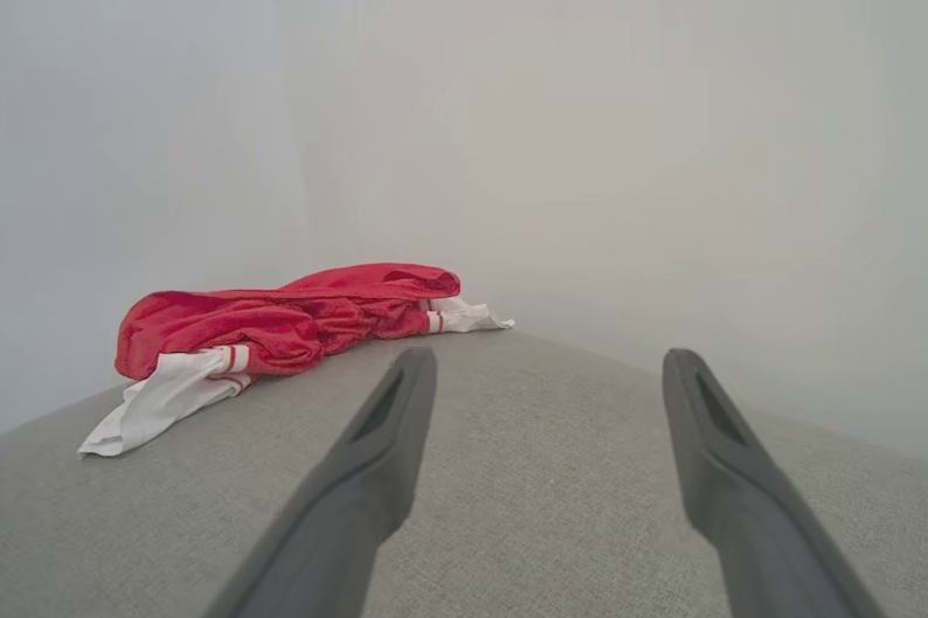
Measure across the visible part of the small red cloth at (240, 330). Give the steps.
Real size ≈ 26.8 cm
Opposite edges: (118, 347), (422, 306)
Apparent size = √((422 − 118)² + (347 − 306)²) = 307 px
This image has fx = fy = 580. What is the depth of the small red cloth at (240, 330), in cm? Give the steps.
Depth = focal length × real size ÷ apparent size = 580 × 26.8 ÷ 307 = 50.6 cm
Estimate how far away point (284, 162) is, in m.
1.010
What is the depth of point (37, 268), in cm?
78.3
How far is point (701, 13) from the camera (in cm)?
54.0
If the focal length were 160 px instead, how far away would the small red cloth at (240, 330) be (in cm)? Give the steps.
Depth = focal length × real size ÷ apparent size = 160 × 26.8 ÷ 307 = 14.0 cm
